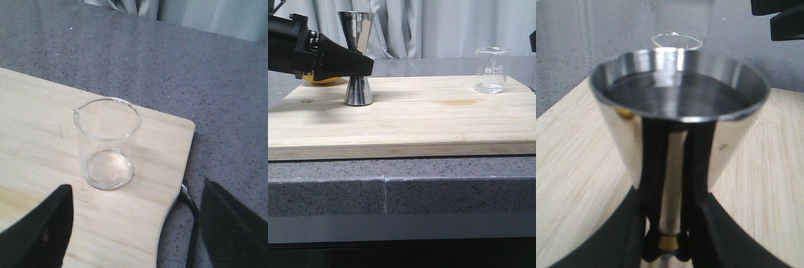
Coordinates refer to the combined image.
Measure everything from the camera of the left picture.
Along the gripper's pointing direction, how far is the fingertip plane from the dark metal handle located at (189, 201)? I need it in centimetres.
Around 9.8 cm.
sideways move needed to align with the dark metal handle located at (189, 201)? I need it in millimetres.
Right by 42 mm.
